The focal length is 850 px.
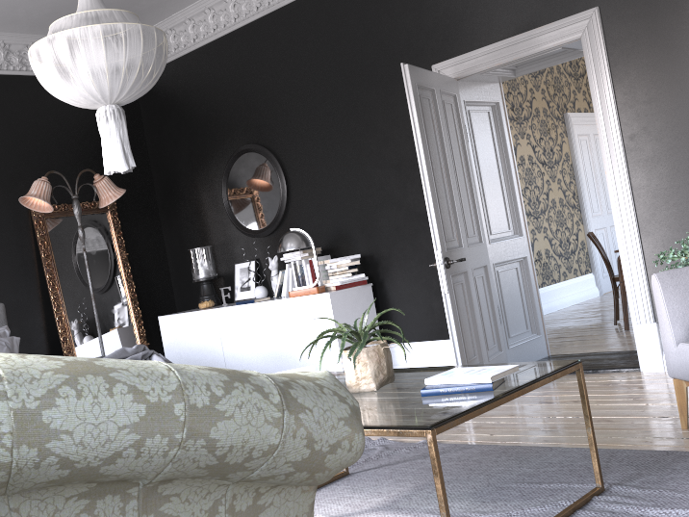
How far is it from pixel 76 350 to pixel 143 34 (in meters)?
4.56

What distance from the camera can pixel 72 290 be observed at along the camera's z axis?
840 centimetres

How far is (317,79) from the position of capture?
304 inches

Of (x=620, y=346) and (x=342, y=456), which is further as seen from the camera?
(x=620, y=346)

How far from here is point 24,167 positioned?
8.29 meters

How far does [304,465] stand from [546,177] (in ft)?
33.2

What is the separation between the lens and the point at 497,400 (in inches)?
123

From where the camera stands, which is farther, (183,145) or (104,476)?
(183,145)

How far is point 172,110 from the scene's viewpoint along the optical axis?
29.8ft

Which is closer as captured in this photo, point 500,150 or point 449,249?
point 449,249

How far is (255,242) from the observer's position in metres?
8.49

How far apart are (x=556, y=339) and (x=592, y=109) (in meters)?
5.31

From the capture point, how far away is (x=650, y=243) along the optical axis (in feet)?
19.5

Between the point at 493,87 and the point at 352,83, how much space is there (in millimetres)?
1190

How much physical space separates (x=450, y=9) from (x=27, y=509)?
6011 mm

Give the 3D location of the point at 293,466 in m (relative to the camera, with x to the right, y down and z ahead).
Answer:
(-0.10, 0.40, 1.62)

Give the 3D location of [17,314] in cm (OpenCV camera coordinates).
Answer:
(-315, 54, 804)

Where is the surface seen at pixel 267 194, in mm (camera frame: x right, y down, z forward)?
(-754, -617, 8263)

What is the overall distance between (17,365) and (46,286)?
7.44 m

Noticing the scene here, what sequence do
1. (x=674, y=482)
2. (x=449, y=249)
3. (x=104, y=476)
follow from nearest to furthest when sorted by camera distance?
(x=104, y=476)
(x=674, y=482)
(x=449, y=249)

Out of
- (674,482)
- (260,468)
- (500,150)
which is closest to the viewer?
(260,468)

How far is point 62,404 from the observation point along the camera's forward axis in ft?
4.13

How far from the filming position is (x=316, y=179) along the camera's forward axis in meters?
7.86
